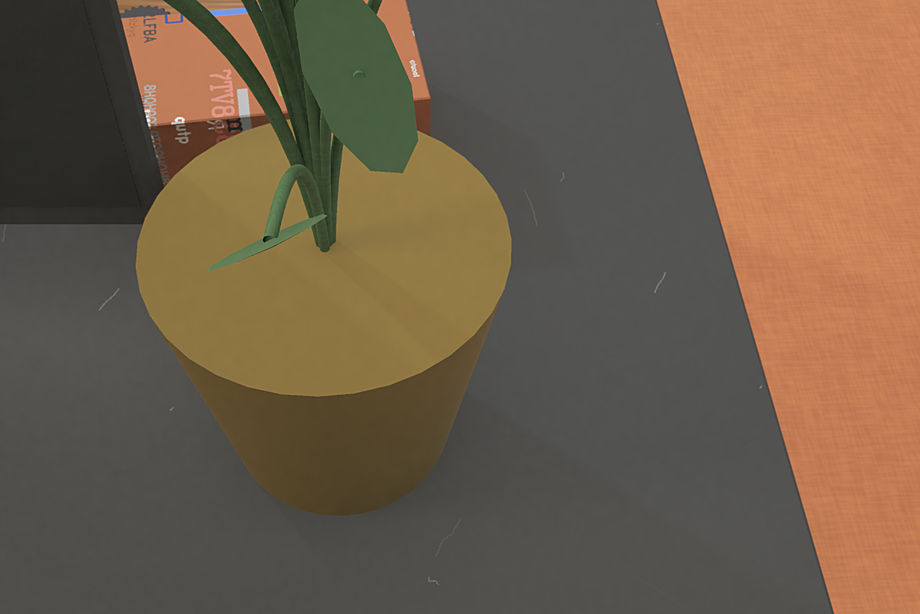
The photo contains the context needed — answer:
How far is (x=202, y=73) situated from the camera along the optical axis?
1.915 feet

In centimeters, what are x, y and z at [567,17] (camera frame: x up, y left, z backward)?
(18.9, -7.0, -71.5)

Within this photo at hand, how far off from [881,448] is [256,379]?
41.18 inches

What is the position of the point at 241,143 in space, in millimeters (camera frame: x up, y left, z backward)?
(67, 90, -449)

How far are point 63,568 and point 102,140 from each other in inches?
7.23

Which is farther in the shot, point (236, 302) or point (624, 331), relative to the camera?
point (624, 331)

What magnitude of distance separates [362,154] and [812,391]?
108.7cm

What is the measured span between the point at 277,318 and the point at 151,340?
0.174 meters

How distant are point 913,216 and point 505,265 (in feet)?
4.044

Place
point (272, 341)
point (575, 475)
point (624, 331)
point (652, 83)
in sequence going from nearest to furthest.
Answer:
point (272, 341)
point (575, 475)
point (624, 331)
point (652, 83)

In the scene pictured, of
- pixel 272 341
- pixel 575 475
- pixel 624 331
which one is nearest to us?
pixel 272 341

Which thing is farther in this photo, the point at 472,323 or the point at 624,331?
the point at 624,331

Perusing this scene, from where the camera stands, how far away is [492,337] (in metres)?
0.552

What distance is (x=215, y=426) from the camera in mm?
514

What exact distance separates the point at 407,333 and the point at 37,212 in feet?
0.589

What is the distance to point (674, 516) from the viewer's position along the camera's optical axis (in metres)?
0.493

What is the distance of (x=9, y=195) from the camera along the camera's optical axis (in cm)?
45.0

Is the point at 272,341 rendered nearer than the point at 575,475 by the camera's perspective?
Yes

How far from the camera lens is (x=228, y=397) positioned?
0.393 metres

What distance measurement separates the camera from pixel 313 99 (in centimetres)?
34.8

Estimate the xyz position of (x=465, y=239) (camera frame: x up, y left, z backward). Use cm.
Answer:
(2.6, -0.2, -42.0)

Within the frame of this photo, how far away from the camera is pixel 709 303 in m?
0.570

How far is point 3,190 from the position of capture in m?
0.448
